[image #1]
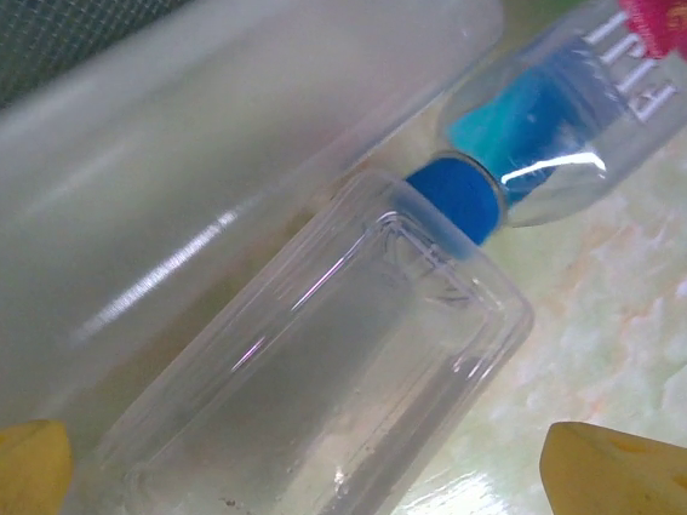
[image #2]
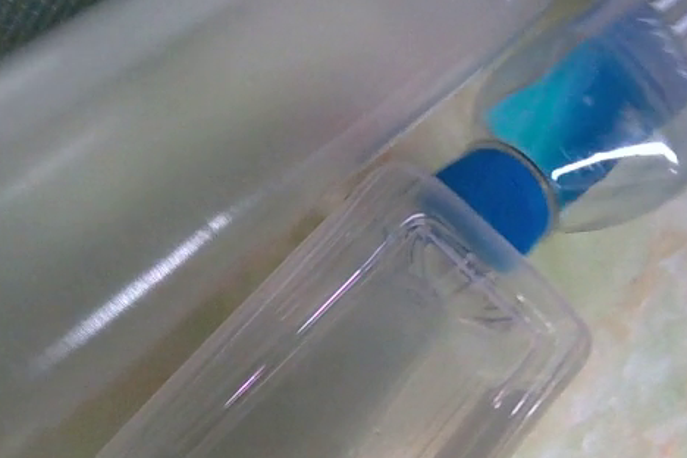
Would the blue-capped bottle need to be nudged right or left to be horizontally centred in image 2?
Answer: Left.
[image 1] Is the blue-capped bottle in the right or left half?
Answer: Right.
